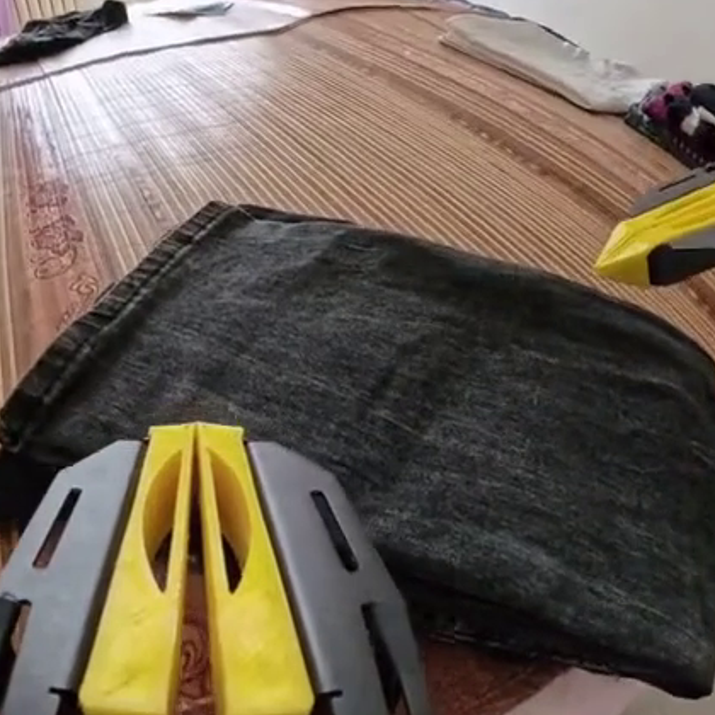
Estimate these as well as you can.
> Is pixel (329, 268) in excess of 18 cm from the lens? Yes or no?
yes
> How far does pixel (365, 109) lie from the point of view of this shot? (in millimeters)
I'd say 866 mm.
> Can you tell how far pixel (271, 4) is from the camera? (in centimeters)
Looks like 149.3 cm.
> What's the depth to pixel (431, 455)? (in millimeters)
About 333 mm from the camera.
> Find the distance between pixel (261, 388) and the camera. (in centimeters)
That's 34.0 cm.
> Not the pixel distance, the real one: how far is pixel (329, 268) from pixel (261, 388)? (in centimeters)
14.3 cm
